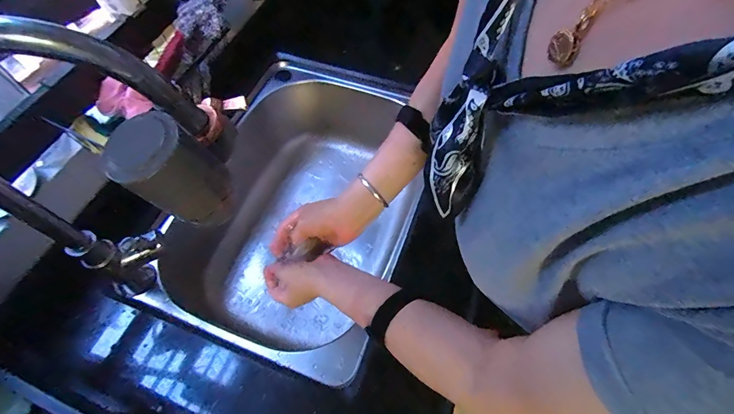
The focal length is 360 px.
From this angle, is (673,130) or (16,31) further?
(16,31)

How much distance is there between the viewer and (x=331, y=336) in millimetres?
667

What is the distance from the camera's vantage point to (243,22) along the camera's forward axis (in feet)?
2.368

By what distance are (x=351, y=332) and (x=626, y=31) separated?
47.9cm

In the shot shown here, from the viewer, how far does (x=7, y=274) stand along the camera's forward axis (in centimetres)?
45.8

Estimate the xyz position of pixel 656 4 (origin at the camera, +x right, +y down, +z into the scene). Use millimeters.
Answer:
(95, -67, 119)

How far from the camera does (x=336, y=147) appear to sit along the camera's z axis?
87.4 cm

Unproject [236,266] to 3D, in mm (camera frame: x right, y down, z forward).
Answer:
(-274, 125, 749)

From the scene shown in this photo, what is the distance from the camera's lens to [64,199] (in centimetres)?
50.7

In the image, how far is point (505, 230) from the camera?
0.192 m

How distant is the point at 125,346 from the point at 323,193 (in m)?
0.473

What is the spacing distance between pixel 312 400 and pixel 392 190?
0.293 metres

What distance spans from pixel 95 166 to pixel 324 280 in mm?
396

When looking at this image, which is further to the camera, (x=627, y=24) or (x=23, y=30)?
(x=23, y=30)

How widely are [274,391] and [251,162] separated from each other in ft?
1.605

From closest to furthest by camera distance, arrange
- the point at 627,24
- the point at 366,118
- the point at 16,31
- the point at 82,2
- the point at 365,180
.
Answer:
the point at 627,24
the point at 16,31
the point at 365,180
the point at 82,2
the point at 366,118

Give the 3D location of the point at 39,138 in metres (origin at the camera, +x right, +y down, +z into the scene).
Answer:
(-0.387, -0.080, 0.422)

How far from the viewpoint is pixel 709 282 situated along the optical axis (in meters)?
0.107

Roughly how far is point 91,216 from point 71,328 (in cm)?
16.1

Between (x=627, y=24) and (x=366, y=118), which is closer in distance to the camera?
(x=627, y=24)

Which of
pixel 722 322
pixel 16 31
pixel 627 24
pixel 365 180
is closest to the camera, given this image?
pixel 722 322

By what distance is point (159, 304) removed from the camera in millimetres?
545

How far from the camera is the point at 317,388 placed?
474mm
